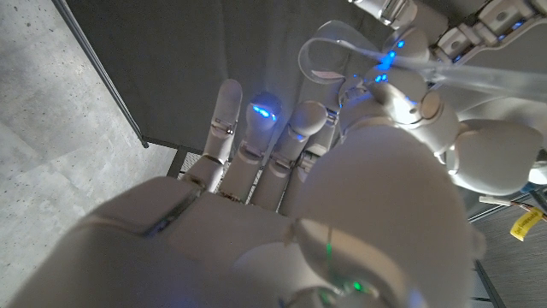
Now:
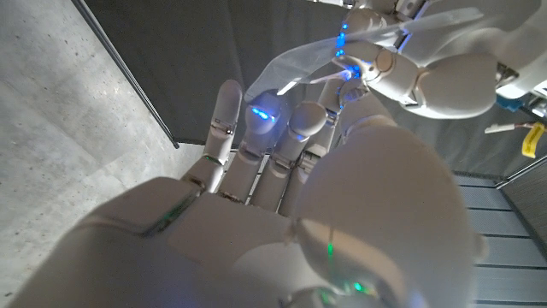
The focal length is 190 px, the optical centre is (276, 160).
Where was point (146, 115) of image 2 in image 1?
[113, 106]
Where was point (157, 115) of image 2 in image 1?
[126, 108]
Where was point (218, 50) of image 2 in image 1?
[206, 54]
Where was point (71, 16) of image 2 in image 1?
out of view
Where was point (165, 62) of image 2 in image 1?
[142, 55]
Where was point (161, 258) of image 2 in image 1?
on the gripper
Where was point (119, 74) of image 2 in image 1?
[83, 57]
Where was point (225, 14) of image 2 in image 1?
[218, 19]
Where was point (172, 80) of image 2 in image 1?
[148, 76]
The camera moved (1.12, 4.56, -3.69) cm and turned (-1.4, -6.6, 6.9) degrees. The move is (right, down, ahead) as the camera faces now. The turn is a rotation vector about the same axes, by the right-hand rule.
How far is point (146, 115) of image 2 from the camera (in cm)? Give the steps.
In image 1: (113, 106)
Lens distortion: small
Without the rotation = (113, 106) rotated by (1.4, 6.6, -6.9) degrees = (142, 123)
Parallax in y = 123 - 115 = 8 px, too small to triangulate
Estimated depth ~ 88.2 cm
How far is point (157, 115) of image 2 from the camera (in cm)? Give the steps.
In image 1: (126, 108)
Lens distortion: small
Without the rotation = (126, 108) rotated by (1.4, 6.6, -6.9) degrees = (153, 123)
Parallax in y = 123 - 115 = 8 px, too small to triangulate
Estimated depth ~ 76.7 cm
